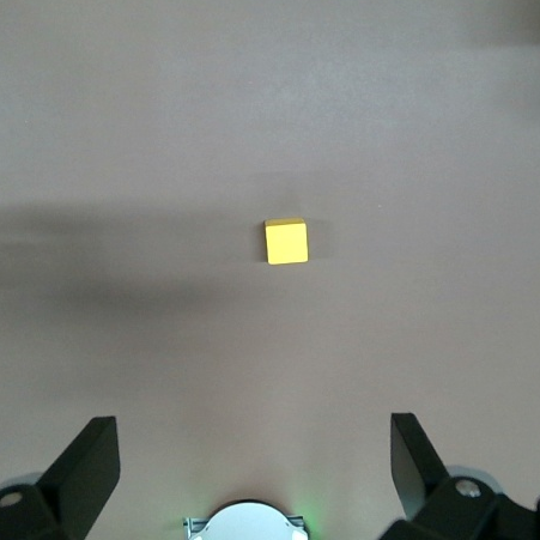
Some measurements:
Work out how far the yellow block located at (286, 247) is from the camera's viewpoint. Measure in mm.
575
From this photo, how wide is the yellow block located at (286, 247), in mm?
49
